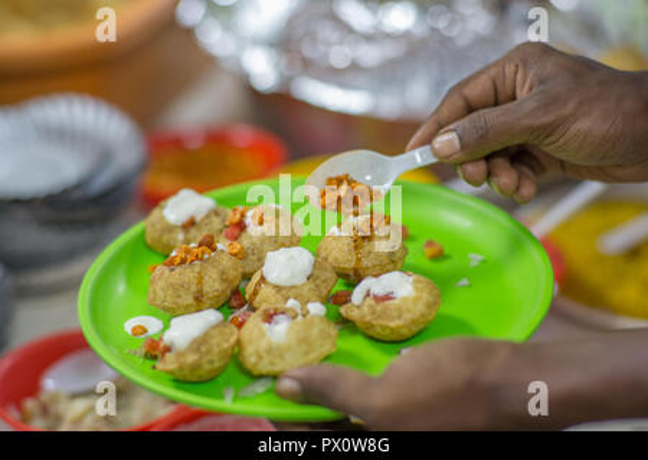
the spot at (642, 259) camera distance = 0.773 metres
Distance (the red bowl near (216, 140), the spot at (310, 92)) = 0.096 metres
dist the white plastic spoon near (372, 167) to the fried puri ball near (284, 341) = 0.127 metres
